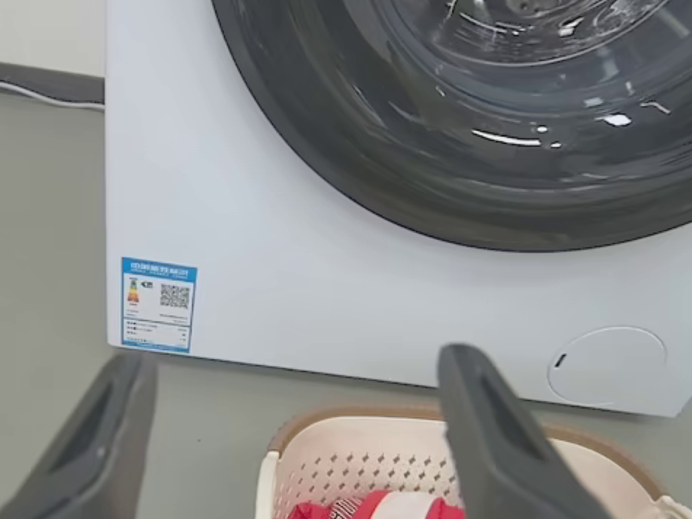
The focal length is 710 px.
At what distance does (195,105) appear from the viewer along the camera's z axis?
1.850ft

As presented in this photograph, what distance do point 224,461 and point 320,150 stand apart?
12.47 inches

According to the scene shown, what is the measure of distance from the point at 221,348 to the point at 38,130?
61.1 cm

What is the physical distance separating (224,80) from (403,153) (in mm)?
147

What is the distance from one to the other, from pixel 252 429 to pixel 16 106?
78.1 cm

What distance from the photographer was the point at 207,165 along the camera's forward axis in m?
0.596

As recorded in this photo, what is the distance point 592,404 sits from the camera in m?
0.798

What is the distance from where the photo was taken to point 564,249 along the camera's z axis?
2.000ft

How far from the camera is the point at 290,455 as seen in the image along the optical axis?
0.525 meters

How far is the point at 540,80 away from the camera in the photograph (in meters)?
0.570

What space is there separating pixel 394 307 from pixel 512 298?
0.371ft

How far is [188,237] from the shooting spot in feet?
2.108

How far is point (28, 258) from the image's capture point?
0.870 metres

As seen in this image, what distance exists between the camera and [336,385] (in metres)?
0.775

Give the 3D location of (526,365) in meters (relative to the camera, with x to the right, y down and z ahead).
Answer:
(0.190, 0.112, 0.753)

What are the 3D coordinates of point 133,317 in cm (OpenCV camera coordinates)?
(-21.4, 5.8, 70.6)

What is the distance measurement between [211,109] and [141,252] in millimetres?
164

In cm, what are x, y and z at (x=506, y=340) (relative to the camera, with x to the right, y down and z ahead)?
(16.3, 8.3, 72.6)
